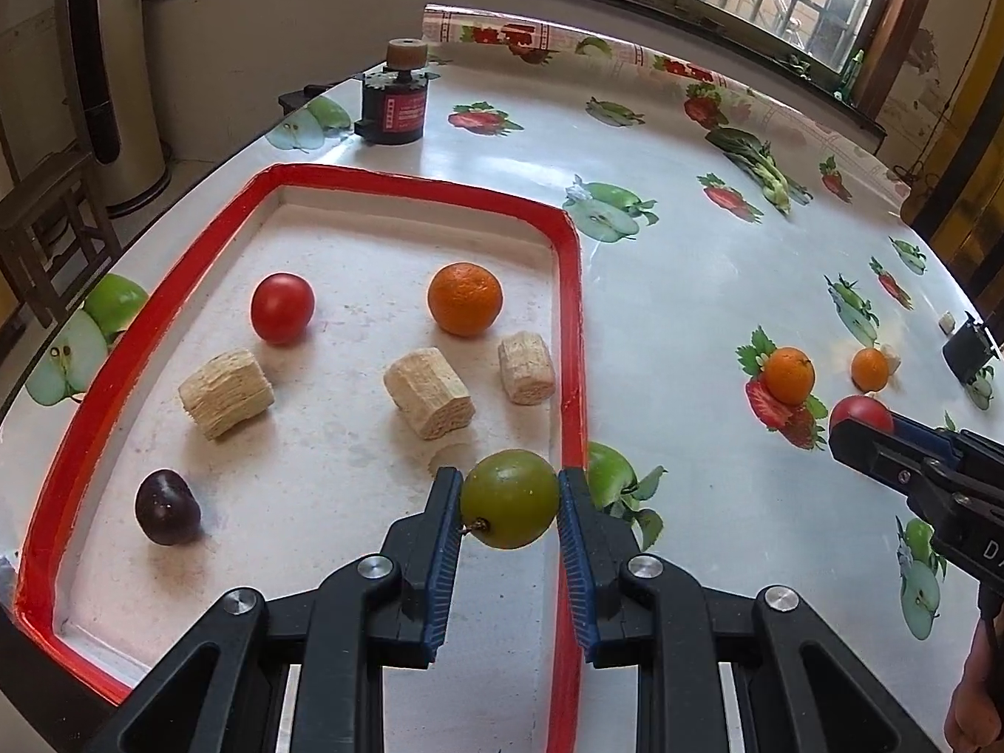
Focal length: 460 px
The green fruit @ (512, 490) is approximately 2.5 centimeters in width.
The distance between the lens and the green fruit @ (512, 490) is 10.9 centimeters.
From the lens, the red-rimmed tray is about 26.9 centimeters away.
